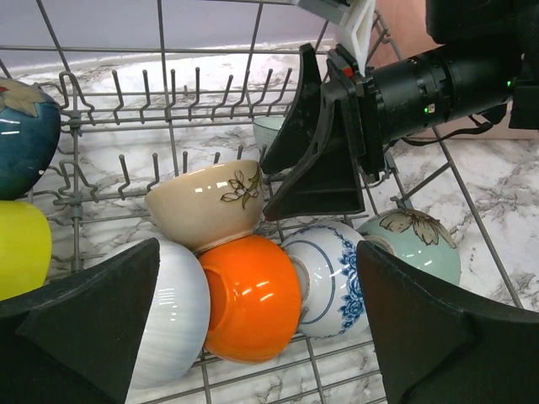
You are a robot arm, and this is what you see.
What is the current distance between the fingertips and the blue-patterned bowl at pixel (x=29, y=113)? (Unit: mm) No need to be exact. Reply in plain English.
The separation between the fingertips and the blue-patterned bowl at pixel (x=29, y=113) measures 271 mm.
Quick sanity check: is the white bowl at pixel (x=321, y=250) closer than 80 mm to the end effector tips? (Y/N)
N.
Which side of the fingers is the beige bowl at pixel (x=206, y=208) on, and how far over? (Unit: mm) No need to be exact. Reply in plain English.
For the fingers to line up with the beige bowl at pixel (x=206, y=208), the hand should shift 48 mm left.
what sideways move puts the gripper in line with the orange bowl at pixel (x=255, y=292)? (Unit: mm) No need to be exact. Reply in plain English.
The left-right offset of the orange bowl at pixel (x=255, y=292) with respect to the end effector is 7 mm left.
